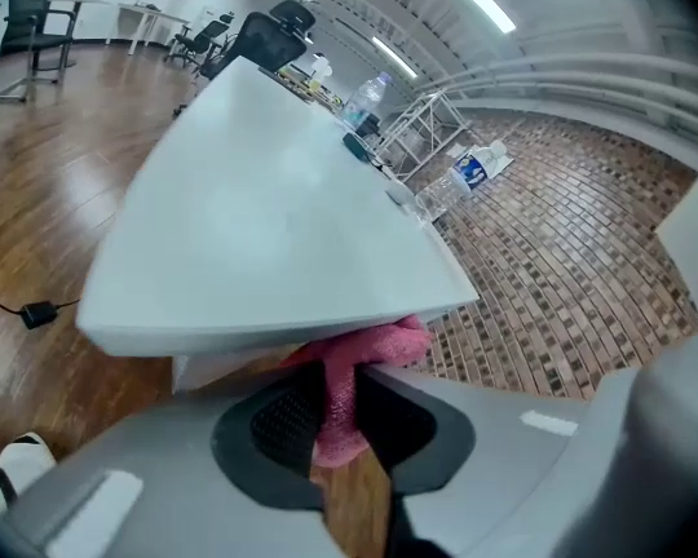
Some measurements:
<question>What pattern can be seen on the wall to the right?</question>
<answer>It has a pattern of rows of bricks in mixed light and dark tones.</answer>
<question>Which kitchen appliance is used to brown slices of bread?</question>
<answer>A toaster</answer>
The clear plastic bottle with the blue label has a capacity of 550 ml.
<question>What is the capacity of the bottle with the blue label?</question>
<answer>Its capacity is 550 ml.</answer>
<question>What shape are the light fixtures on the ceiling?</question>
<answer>They are long, narrow strips.</answer>
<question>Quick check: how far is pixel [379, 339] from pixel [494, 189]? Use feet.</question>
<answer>6.3 feet.</answer>
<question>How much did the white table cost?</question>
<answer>The photo can't show what the table cost.</answer>
